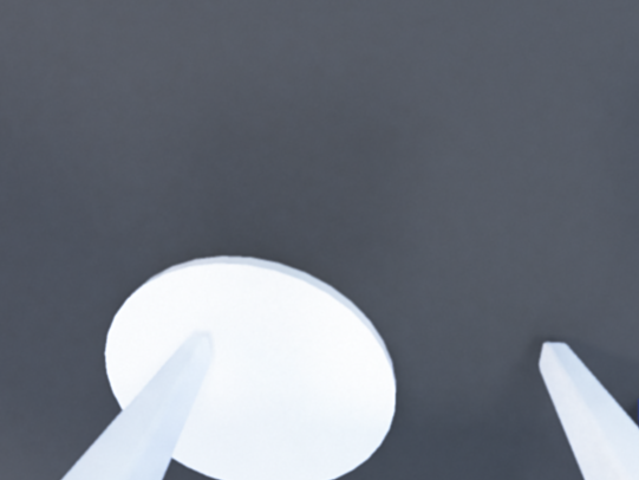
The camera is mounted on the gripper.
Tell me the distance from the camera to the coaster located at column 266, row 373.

13.8 cm.

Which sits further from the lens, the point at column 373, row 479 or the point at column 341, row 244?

The point at column 373, row 479.

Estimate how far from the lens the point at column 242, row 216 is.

12.1 cm.

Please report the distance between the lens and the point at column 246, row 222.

12.2 cm.

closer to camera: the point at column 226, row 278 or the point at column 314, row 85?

The point at column 314, row 85.

